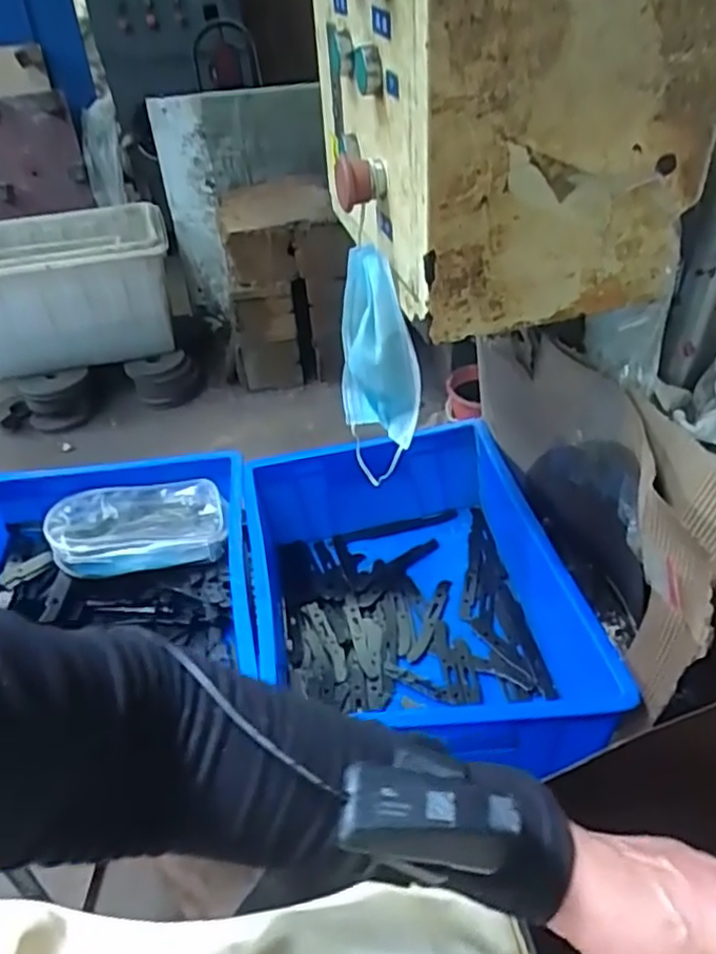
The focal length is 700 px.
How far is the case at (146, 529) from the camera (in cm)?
82.0
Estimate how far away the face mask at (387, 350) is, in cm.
60.6
